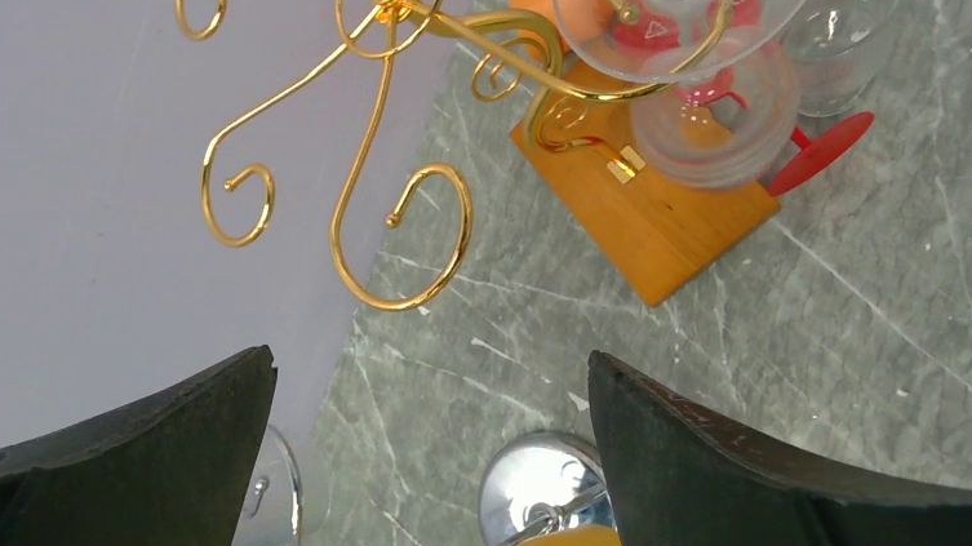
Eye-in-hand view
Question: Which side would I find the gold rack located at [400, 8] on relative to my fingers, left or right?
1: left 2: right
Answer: 1

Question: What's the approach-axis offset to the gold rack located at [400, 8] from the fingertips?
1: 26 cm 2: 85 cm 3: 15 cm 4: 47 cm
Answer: 3

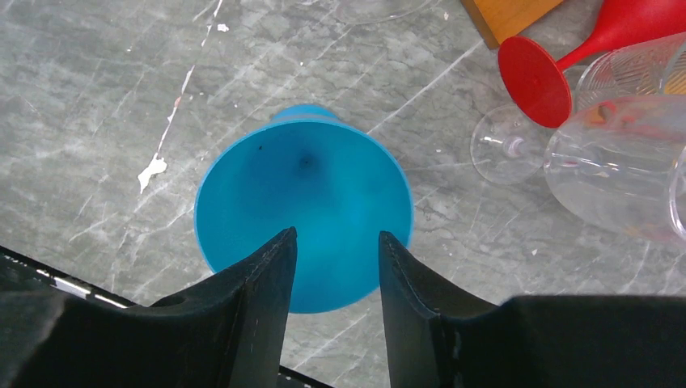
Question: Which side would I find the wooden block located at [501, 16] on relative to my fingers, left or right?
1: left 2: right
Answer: 2

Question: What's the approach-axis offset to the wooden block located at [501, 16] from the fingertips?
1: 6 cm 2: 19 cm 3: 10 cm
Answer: 2

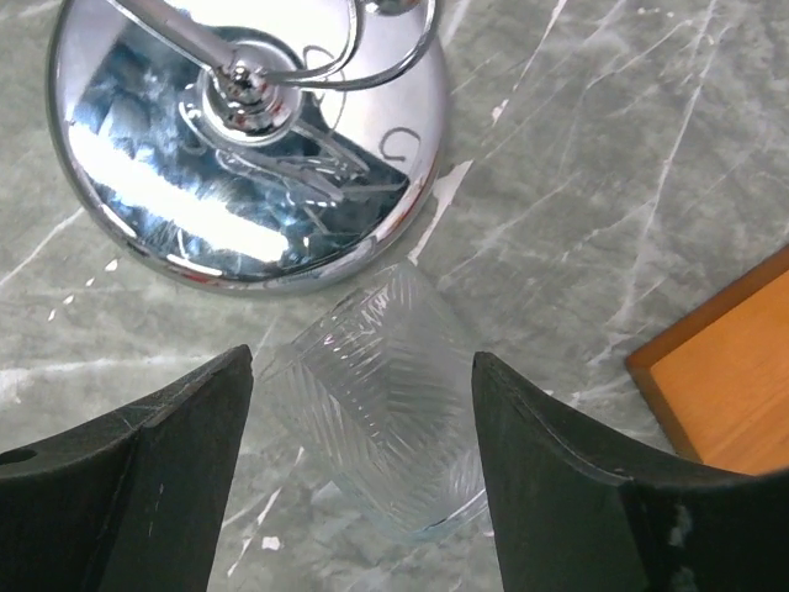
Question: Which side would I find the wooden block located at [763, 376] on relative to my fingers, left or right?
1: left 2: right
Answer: 2

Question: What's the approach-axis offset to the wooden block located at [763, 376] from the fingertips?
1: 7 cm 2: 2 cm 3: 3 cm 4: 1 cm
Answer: 3

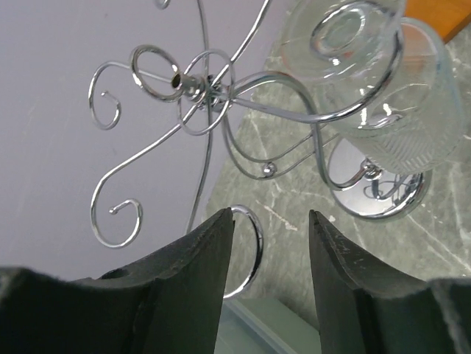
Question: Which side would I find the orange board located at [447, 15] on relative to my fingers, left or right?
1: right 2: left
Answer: 1

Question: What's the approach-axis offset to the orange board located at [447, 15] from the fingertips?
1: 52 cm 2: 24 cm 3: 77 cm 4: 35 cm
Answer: 4

